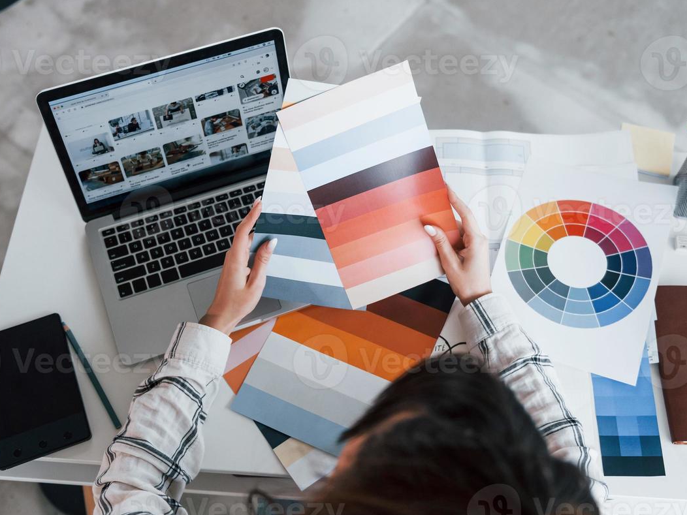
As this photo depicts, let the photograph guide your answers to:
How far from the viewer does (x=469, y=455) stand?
61 centimetres

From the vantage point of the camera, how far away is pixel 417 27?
2.24m

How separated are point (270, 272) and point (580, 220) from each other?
52cm

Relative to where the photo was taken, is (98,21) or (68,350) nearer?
(68,350)

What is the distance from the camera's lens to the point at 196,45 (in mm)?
2187

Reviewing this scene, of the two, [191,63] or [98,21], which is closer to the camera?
[191,63]

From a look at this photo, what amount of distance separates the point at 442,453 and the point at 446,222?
511 mm

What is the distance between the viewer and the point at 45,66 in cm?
222

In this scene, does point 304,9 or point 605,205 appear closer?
point 605,205

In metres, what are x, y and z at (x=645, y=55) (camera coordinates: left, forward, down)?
(-0.99, 2.17, -0.66)

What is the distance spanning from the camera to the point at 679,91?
6.98 feet

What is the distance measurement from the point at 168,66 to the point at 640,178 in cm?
81

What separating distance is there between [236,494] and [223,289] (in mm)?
351

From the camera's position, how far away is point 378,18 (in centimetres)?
225

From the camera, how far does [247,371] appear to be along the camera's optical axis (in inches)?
40.7

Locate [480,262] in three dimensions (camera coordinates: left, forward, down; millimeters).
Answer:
(-211, 1040, 8)

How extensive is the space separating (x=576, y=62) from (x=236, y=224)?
151cm

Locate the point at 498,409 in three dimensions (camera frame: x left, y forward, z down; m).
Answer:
(-0.15, 0.65, 0.15)

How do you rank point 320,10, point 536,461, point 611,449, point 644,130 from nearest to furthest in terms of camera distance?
point 536,461
point 611,449
point 644,130
point 320,10

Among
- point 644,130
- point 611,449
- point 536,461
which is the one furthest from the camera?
point 644,130

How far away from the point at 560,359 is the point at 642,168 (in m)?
0.40

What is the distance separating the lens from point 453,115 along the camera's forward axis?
6.93 feet

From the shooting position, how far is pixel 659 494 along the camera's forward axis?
0.95m
